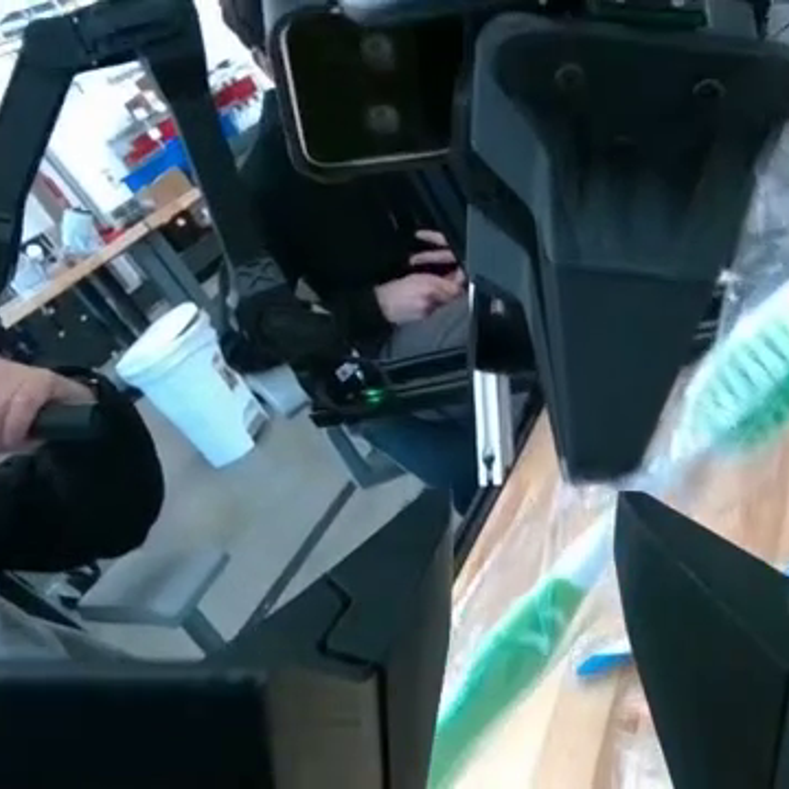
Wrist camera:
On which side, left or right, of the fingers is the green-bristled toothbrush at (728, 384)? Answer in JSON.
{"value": "right"}
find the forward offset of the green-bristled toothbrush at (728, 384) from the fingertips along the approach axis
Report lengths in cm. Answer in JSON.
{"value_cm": 1.4}
